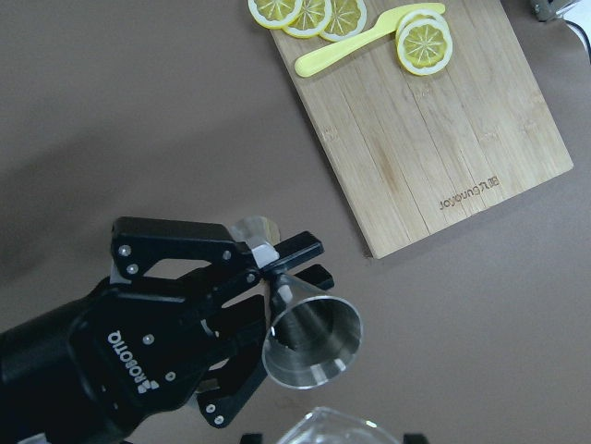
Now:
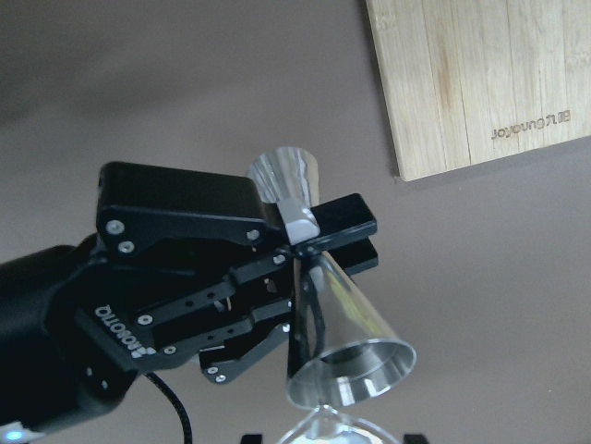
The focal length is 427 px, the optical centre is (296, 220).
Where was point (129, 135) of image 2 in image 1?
hidden
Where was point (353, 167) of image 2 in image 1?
[330, 256]
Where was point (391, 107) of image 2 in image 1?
[350, 199]
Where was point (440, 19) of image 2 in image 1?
[371, 127]
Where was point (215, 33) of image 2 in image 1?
[199, 167]
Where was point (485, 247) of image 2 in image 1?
[468, 310]
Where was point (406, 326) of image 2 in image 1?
[418, 408]
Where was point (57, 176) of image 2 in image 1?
hidden
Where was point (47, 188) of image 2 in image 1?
hidden
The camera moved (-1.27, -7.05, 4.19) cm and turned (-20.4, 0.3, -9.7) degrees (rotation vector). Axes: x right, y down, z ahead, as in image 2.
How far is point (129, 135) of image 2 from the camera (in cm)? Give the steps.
In image 1: hidden, so can't triangulate
Estimated depth ≈ 40.7 cm
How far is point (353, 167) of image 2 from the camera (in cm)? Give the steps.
In image 1: (330, 256)
Lens distortion: small
Corrected for the turn = (330, 256) rotated by (20.4, -0.3, 9.7) degrees = (335, 107)
Disparity in y = 107 - 167 = -60 px
Pixels from centre = 107 - 220 = -113 px
Depth = (focal length * move down - pixels from centre * move ahead) / disparity = (427 * (-7.05) - (-113) * 4.19) / (-60) = (-3010.35 - (-473.47)) / (-60) = -2536.88 / (-60) = 42.3 cm
